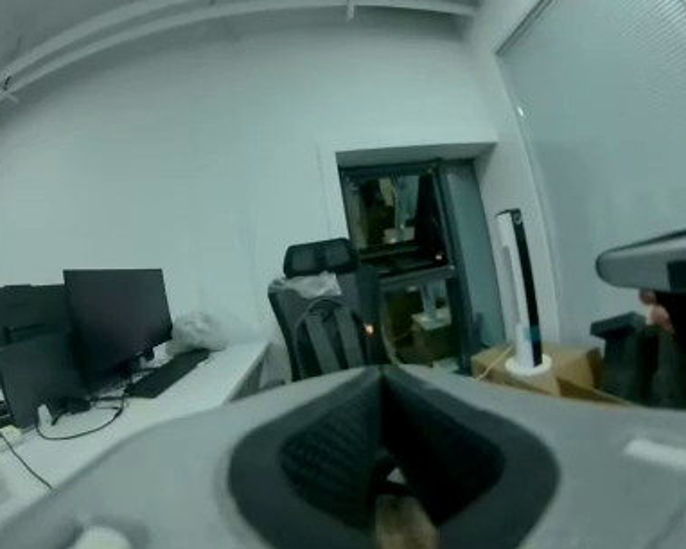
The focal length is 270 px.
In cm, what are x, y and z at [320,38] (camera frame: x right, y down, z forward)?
(-19.0, -159.9, 144.7)

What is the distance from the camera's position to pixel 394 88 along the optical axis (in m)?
1.481

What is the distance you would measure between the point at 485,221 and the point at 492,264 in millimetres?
344

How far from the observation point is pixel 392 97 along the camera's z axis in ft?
4.858

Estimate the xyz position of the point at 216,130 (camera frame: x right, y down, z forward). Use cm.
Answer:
(-78.4, -84.8, 143.0)

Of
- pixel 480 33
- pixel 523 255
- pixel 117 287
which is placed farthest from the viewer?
pixel 480 33

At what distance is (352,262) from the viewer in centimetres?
124.3

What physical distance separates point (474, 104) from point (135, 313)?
2.289m

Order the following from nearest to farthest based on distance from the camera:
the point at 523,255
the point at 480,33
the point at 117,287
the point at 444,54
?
the point at 117,287 < the point at 523,255 < the point at 480,33 < the point at 444,54

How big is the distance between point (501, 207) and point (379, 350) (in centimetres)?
136.7

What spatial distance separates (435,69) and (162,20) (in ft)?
6.086

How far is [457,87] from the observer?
1.512 meters

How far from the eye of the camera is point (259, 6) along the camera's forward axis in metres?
1.148

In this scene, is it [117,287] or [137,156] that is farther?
[137,156]

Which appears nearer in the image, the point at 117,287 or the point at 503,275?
the point at 117,287

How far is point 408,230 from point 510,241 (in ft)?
3.306

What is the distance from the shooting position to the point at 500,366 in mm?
1288

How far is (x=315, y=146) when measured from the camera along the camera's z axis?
57.54 inches

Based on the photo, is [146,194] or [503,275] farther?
[503,275]

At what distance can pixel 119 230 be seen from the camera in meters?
1.422

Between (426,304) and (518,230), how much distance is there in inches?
56.58

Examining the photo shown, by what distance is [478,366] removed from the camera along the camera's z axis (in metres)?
1.442

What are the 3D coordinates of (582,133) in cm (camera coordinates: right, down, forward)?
(119.5, -67.4, 93.9)
